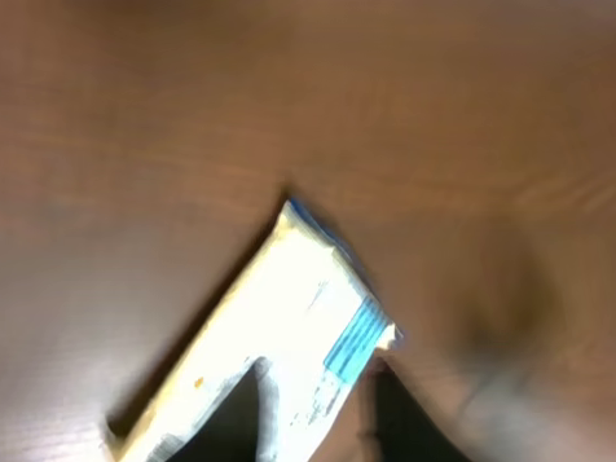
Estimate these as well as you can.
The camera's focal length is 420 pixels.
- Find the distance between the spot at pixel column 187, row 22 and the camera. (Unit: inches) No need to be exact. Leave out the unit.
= 11
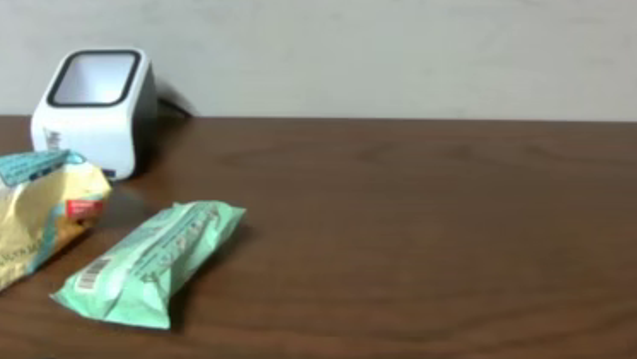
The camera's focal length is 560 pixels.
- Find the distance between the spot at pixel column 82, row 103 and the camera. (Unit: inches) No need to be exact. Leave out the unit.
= 19
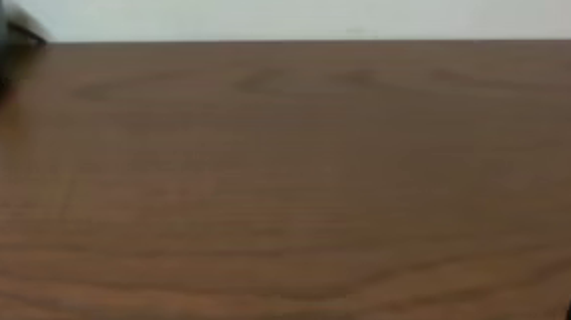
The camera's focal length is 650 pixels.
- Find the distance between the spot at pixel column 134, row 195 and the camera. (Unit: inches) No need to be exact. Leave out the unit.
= 16
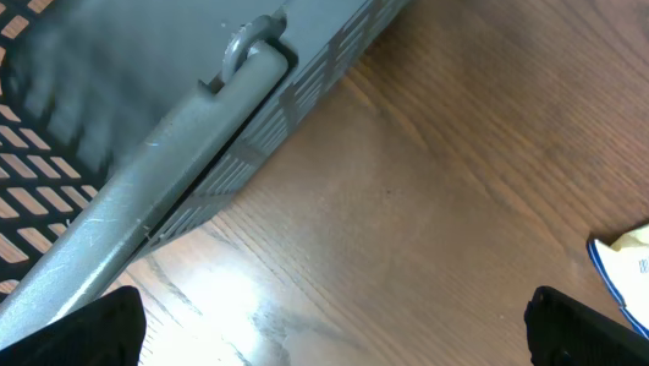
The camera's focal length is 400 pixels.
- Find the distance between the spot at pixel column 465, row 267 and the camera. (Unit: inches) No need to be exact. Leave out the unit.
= 15
